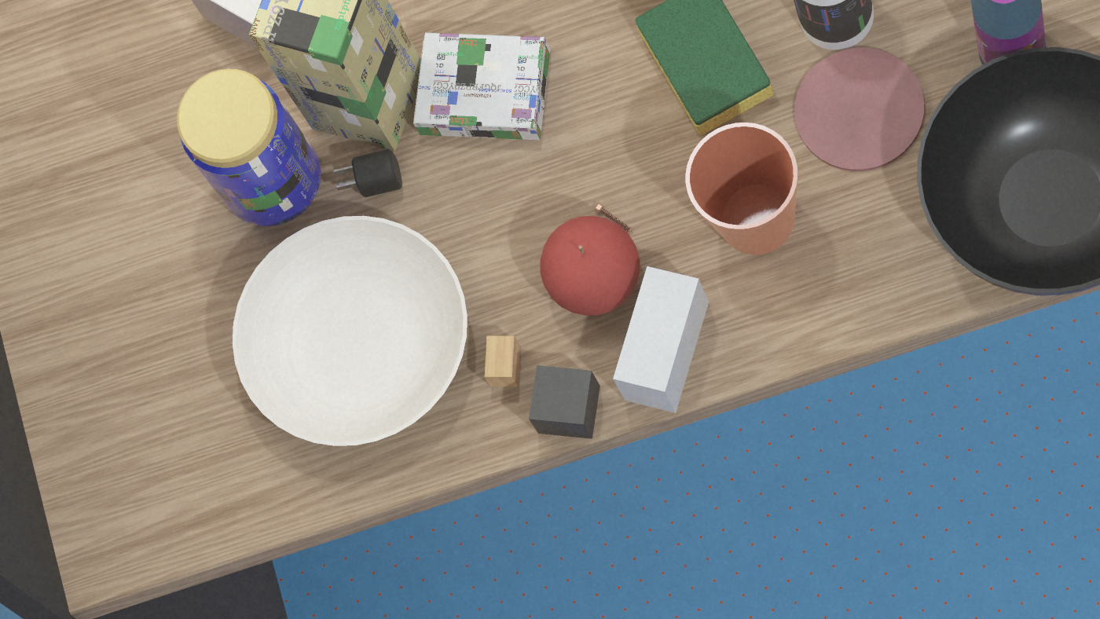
How far is the bowl seen at (350, 331) located from the point at (604, 524)?
a. 2.9ft
b. 5.6ft
-> a
Any idea how far the block seen at (564, 401) is from the box seen at (482, 86)?
a. 0.4ft
b. 3.8ft
c. 0.8ft
d. 1.8ft
-> c
Camera-to-point at (851, 97) range?
a. 17.2ft
b. 8.6ft
c. 2.1ft
d. 4.3ft
-> b
Which is closest to the camera between the point at (604, 524) and the block seen at (564, 401)?
a. the point at (604, 524)
b. the block seen at (564, 401)
-> b
